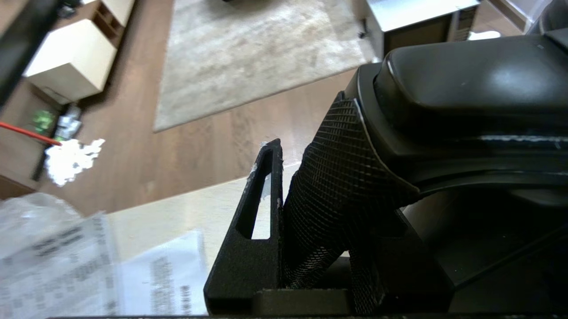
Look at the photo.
Which object has the greater depth, the point at x=213, y=228 or the point at x=135, y=37? -> The point at x=135, y=37.
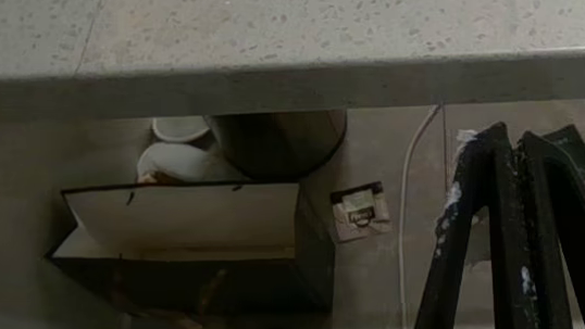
Which object has the greater depth, the point at x=46, y=27 or the point at x=306, y=317? -> The point at x=306, y=317.
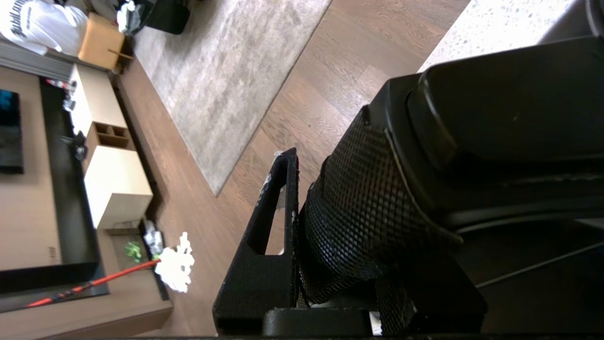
Which object has the greater depth, the point at x=62, y=22 or the point at x=216, y=187? -> The point at x=62, y=22.
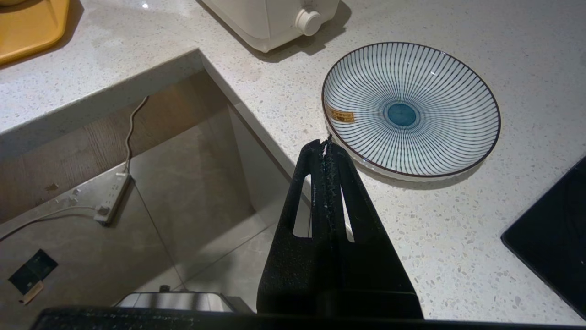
Which object has the greater depth, the point at x=371, y=149 or the point at x=162, y=247? -> The point at x=162, y=247.
